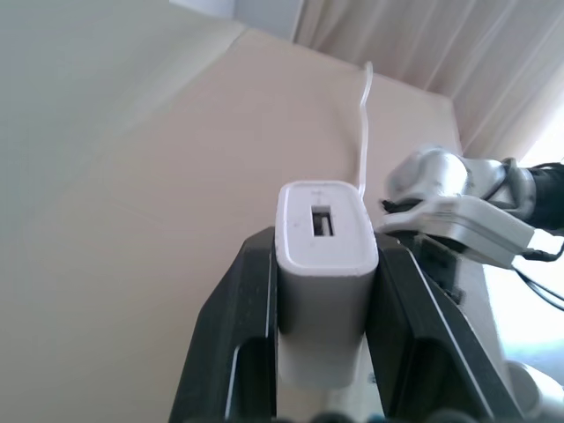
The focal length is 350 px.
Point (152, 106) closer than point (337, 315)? no
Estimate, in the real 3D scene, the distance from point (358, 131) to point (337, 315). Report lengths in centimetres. They're about 41.4 cm apart.
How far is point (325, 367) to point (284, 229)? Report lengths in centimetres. Roughly 3.8 cm.
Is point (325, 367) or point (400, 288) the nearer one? point (400, 288)
